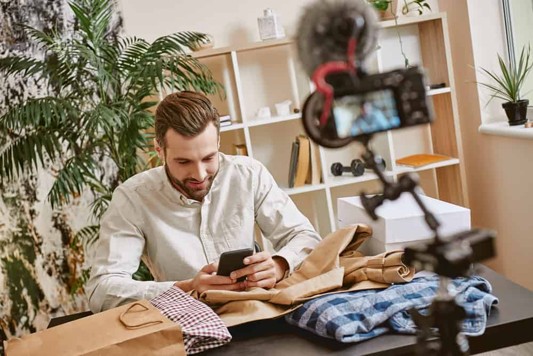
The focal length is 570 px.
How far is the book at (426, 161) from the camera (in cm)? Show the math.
Opposite edges: (395, 161), (451, 157)
Actual size: about 34.5 cm
Apparent size = sqrt((451 - 395)^2 + (161 - 157)^2) = 56 px
Depth = focal length * actual size / apparent size = 570 * 34.5 / 56 = 351.2 cm
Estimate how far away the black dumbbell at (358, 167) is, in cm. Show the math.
Opposite edges: (331, 172), (385, 162)
Actual size: about 33.4 cm
Apparent size = sqrt((385 - 331)^2 + (172 - 162)^2) = 55 px
Depth = focal length * actual size / apparent size = 570 * 33.4 / 55 = 346.1 cm
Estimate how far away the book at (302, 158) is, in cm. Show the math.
Opposite edges: (304, 135), (300, 187)
Actual size: about 30.0 cm
Apparent size = sqrt((304 - 300)^2 + (187 - 135)^2) = 52 px
Depth = focal length * actual size / apparent size = 570 * 30.0 / 52 = 328.8 cm
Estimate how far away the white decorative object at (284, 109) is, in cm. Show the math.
Opposite edges: (274, 106), (290, 106)
Actual size: about 9.3 cm
Apparent size = 290 - 274 = 16 px
Depth = focal length * actual size / apparent size = 570 * 9.3 / 16 = 331.3 cm
